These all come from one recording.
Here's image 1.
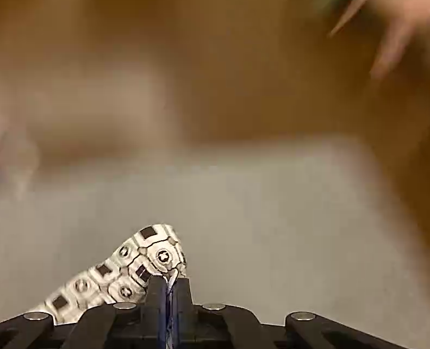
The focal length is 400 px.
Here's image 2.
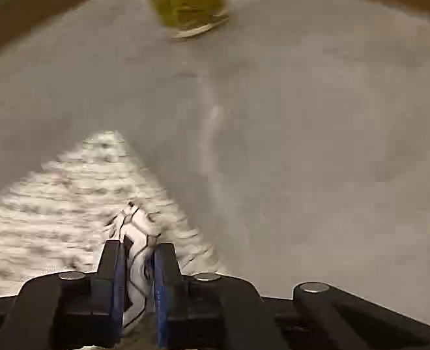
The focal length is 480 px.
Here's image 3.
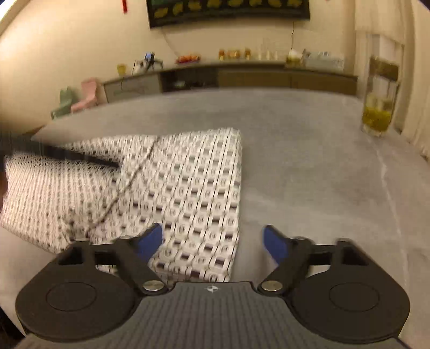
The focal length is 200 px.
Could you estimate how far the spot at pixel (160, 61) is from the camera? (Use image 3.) 1.526m
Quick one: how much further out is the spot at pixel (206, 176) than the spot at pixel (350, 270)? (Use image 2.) 0.080m
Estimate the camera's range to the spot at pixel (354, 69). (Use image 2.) 0.306m
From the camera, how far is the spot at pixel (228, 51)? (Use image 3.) 1.521m
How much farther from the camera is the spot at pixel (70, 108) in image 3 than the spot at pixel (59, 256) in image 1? 1.603m
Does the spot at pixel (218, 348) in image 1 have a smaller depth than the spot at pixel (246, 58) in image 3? Yes
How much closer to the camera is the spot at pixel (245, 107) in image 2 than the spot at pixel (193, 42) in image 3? 1.175m
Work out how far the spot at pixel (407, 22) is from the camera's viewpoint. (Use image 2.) 0.314m
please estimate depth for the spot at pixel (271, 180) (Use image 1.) 0.324m
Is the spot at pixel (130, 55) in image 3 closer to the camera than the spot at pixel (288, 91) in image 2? No
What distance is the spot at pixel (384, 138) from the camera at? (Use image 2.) 0.256m
